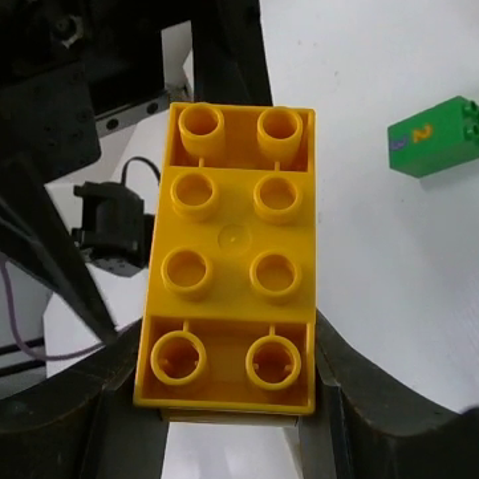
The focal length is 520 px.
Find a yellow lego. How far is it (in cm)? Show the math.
Location: (227, 336)
Endpoints: (224, 410), (228, 106)
Size in the image = √((228 − 224)² + (410 − 106)²) = 304 px
Actual size ≈ 6.1 cm
Distance from the camera = focal length × actual size ÷ size in the image = 520 × 6.1 ÷ 304 = 10.4 cm
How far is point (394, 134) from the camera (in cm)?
35.8
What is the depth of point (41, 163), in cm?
20.5
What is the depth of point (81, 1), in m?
0.179
